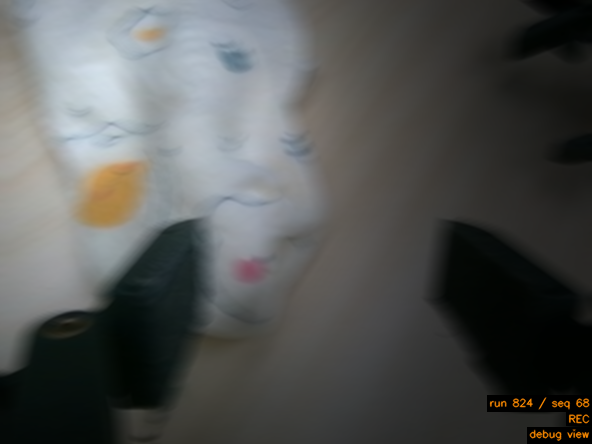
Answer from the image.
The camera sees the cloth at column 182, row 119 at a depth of 14.7 centimetres.
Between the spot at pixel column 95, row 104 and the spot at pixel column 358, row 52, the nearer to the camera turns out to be the spot at pixel column 95, row 104.
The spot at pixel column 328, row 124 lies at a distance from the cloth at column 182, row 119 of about 10.9 centimetres.
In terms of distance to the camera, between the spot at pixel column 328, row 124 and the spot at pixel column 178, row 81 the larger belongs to the spot at pixel column 328, row 124.
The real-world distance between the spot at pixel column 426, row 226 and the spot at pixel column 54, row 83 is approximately 19.8 centimetres.
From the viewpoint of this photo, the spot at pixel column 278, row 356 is 17.3 centimetres away.
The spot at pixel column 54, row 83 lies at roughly 17.6 centimetres from the camera.
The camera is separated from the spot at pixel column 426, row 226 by 22.5 centimetres.
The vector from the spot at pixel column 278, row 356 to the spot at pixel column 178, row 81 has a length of 12.0 centimetres.
